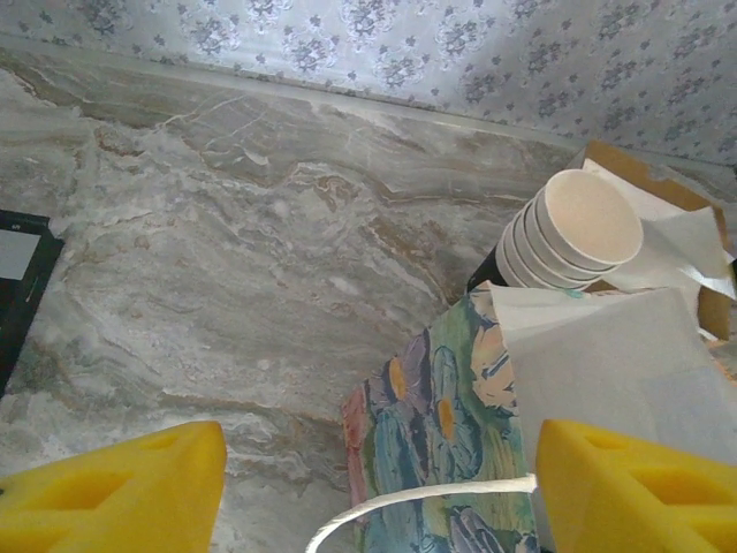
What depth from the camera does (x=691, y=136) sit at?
716mm

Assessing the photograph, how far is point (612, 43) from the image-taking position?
558 mm

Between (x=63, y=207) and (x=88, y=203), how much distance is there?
21 mm

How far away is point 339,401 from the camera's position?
41.8 cm

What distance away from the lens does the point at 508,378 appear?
0.172 meters

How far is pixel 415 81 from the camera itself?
597 mm

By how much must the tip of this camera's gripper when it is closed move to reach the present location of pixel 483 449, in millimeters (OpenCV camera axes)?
(42, 34, 88)

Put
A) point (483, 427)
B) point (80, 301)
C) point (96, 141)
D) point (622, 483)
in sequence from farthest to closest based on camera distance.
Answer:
1. point (96, 141)
2. point (80, 301)
3. point (483, 427)
4. point (622, 483)

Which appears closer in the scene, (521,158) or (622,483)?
(622,483)

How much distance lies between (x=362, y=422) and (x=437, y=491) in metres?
0.210

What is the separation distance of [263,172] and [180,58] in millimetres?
194

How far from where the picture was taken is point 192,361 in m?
0.398

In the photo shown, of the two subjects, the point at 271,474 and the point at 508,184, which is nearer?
the point at 271,474

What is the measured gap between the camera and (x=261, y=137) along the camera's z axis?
0.523 metres

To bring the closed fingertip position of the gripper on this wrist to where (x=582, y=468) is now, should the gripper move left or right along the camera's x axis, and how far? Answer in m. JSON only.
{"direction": "right", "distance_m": 0.033}

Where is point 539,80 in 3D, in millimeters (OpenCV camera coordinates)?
(223, -266, 606)

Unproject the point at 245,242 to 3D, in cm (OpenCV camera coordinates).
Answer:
(-13.1, -3.5, 46.1)

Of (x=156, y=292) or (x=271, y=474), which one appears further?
(x=156, y=292)

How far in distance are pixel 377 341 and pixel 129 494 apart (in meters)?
0.393

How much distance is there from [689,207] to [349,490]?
0.582 m

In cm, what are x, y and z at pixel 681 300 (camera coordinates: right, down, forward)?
(14.7, 1.1, 21.4)

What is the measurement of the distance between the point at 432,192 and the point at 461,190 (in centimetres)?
4.1

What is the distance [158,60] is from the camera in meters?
0.546

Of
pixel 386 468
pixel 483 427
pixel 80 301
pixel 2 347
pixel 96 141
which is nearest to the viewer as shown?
pixel 483 427

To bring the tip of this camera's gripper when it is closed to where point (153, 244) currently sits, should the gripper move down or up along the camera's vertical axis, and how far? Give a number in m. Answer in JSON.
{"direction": "up", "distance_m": 0.066}

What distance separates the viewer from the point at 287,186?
19.83 inches

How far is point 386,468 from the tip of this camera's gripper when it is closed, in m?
0.230
